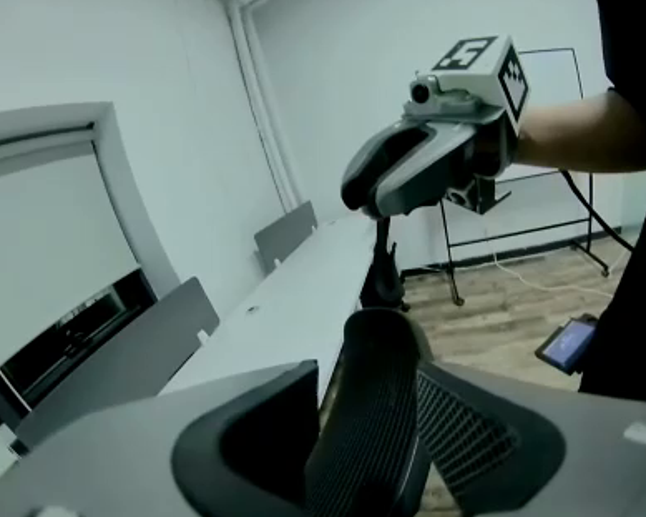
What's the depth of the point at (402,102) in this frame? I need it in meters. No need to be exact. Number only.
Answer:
1.67
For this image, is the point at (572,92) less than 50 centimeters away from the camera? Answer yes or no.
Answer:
No.
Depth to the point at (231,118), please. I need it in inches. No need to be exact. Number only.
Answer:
58
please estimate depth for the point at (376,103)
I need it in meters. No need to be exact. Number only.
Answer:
1.73
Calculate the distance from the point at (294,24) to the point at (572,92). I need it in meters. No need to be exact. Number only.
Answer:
2.27
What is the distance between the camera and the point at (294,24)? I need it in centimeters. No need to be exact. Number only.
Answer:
161
